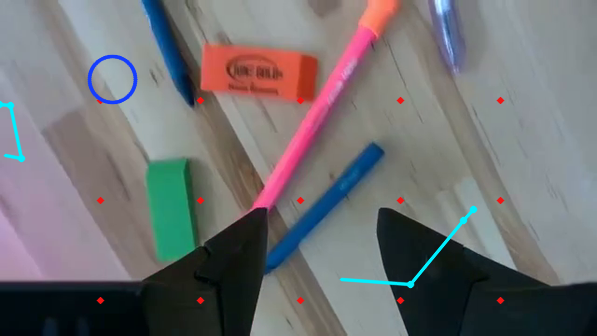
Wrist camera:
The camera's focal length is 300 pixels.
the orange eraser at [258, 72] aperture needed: 2 centimetres
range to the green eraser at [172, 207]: 14 centimetres
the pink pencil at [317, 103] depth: 13 centimetres
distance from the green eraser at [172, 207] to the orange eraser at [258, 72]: 8 centimetres
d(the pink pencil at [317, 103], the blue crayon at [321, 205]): 5 centimetres
